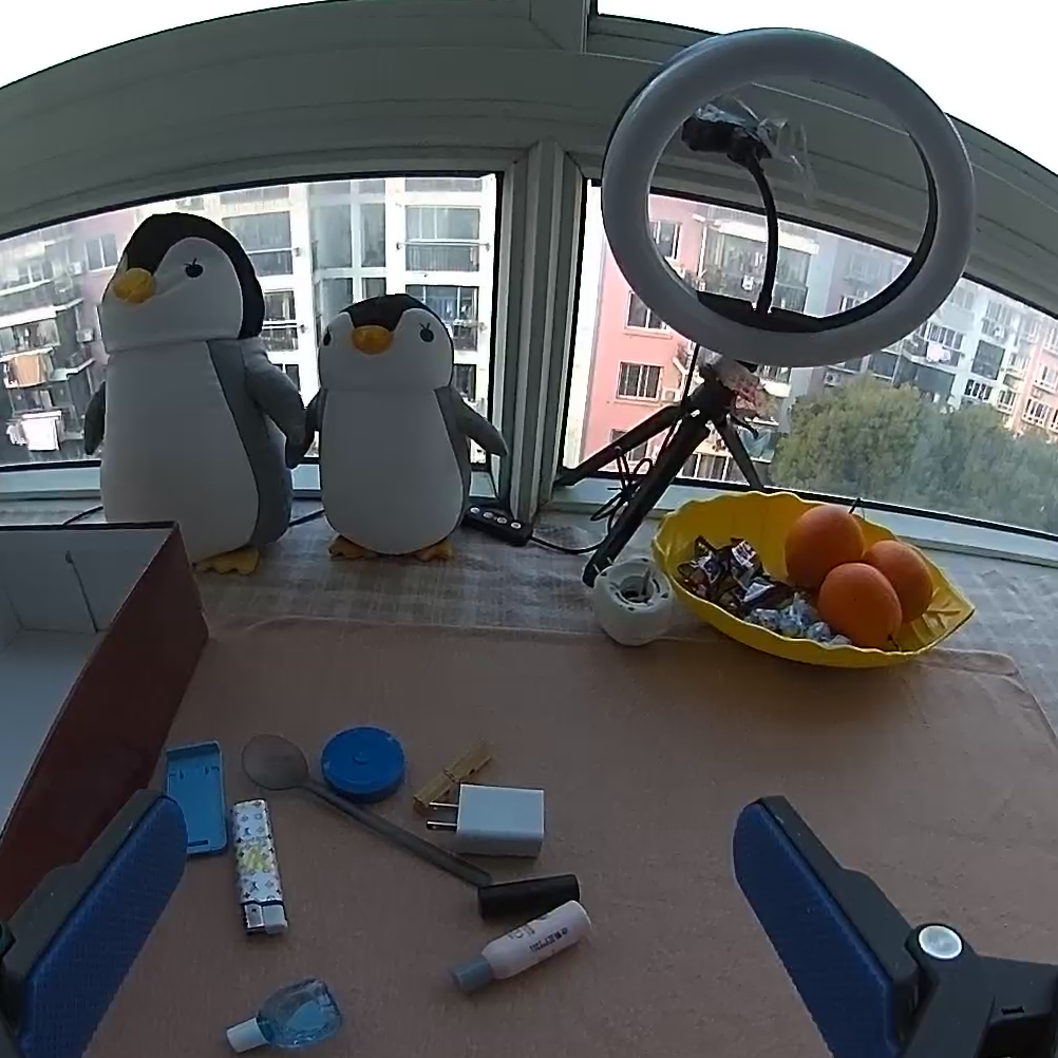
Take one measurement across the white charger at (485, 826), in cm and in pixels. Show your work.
Physical size: about 3.8 cm
Endpoints: (483, 854), (489, 785)
Size in pixels = sqrt((489 - 483)^2 + (854 - 785)^2) = 69 px
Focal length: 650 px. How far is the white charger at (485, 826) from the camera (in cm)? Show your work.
Depth = focal length * physical size / size in pixels = 650 * 3.8 / 69 = 35.8 cm
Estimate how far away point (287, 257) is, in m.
0.51
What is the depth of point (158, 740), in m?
0.38
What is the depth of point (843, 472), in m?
0.62
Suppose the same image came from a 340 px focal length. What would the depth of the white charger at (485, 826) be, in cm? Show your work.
Depth = focal length * physical size / size in pixels = 340 * 3.8 / 69 = 18.7 cm
